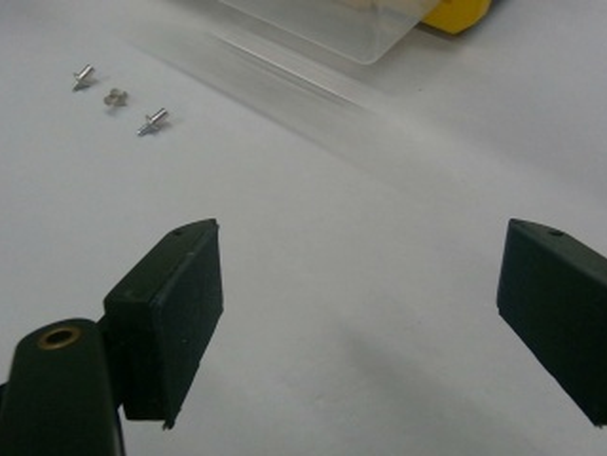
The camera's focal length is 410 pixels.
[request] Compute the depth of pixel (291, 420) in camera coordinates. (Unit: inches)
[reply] 5 inches
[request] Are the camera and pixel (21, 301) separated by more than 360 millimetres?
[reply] No
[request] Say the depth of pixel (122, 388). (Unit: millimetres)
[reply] 69 millimetres
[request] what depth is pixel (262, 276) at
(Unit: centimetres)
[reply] 17 centimetres
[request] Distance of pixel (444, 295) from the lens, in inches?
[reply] 6 inches
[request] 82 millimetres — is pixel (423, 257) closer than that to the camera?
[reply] No
